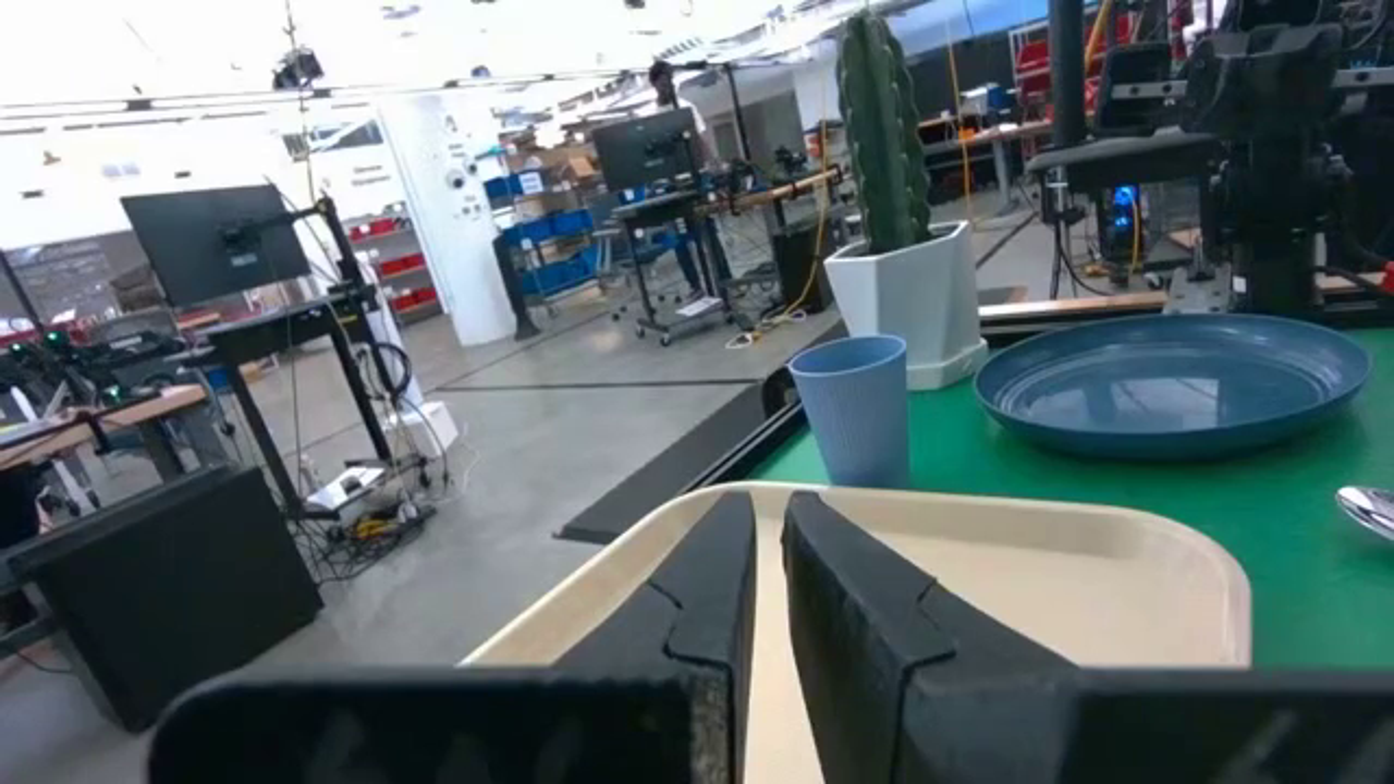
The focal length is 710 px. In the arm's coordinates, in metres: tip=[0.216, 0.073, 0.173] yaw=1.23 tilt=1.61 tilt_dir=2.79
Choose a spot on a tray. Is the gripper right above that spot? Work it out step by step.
Tray: pixel (1101, 578)
Spot straight below the gripper: below the picture
Offset right in the picture ~ 0.155 m
Offset up in the picture ~ 0.227 m
Picture right, in the arm's axes = (cos(yaw), sin(yaw)) = (cos(1.23), sin(1.23)) = (0.334, 0.942)
Picture up, in the arm's axes = (-sin(yaw), cos(yaw)) = (-0.942, 0.334)
Move = offset right * picture right + offset up * picture up = 0.155 * (0.334, 0.942) + 0.227 * (-0.942, 0.334) = (-0.162, 0.222) m
Target = tip + move = (0.216, 0.073) + (-0.162, 0.222) = (0.054, 0.295) m
Distance to move = sqrt((-0.162)**2 + 0.222**2) = 0.275 m
Lined up (within 0.02 m)? 0.275 >= 0.02, so no
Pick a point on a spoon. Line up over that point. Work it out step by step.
Spoon: pixel (1353, 499)
Spot straight below the gripper: below the picture
Offset right in the picture ~ 0.281 m
Offset up in the picture ~ 0.224 m
Picture right, in the arm's axes = (cos(yaw), sin(yaw)) = (cos(1.23), sin(1.23)) = (0.334, 0.942)
Picture up, in the arm's axes = (-sin(yaw), cos(yaw)) = (-0.942, 0.334)
Move = offset right * picture right + offset up * picture up = 0.281 * (0.334, 0.942) + 0.224 * (-0.942, 0.334) = (-0.117, 0.340) m
Target = tip + move = (0.216, 0.073) + (-0.117, 0.340) = (0.099, 0.413) m
Distance to move = sqrt((-0.117)**2 + 0.340**2) = 0.360 m
Already lined up (within 0.02 m)? 0.360 >= 0.02, so no
